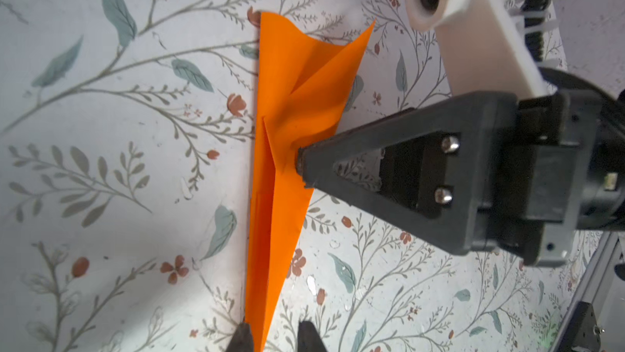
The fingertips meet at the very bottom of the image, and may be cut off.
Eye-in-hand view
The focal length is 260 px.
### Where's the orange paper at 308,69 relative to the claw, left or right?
right

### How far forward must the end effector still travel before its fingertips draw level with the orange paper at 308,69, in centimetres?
12.3 cm

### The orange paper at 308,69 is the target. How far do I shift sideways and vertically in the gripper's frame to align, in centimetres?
right: 2.3 cm, up: 7.7 cm

